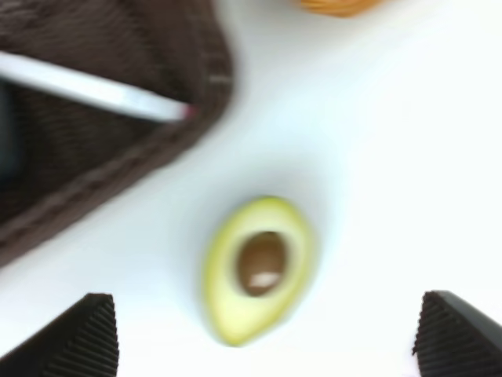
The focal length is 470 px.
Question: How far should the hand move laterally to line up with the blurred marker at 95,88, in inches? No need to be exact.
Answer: Left by 4 in

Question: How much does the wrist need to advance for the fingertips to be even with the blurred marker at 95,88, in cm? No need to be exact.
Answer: 19 cm

